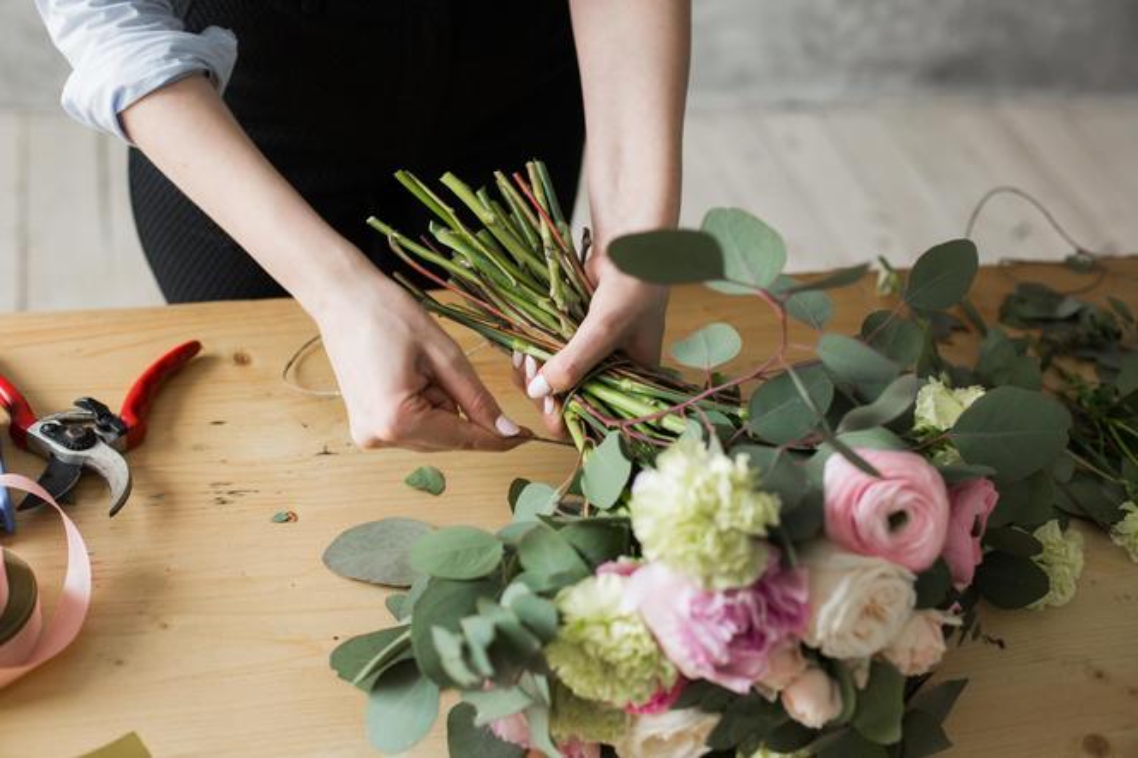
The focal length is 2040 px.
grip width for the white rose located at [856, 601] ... 61mm.
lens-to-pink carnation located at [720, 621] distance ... 956mm.
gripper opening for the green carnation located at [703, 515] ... 72mm.
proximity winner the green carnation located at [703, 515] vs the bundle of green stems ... The green carnation.
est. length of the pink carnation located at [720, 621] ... 84mm.
